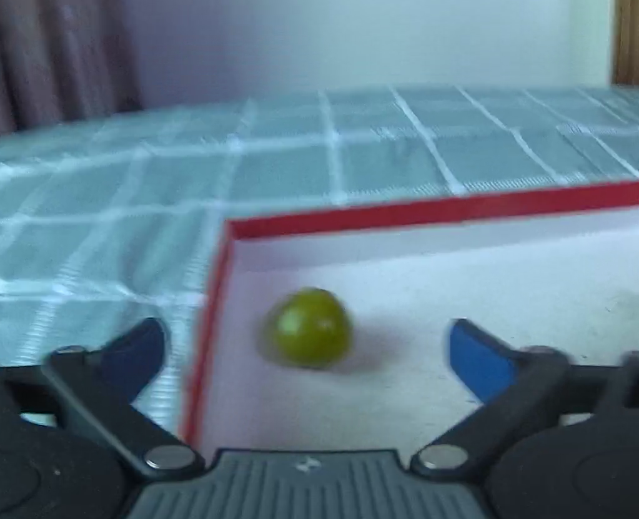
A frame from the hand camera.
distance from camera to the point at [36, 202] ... 0.36 m
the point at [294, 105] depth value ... 0.52 m
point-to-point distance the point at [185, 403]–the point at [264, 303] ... 0.10 m
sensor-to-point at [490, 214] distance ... 0.26 m
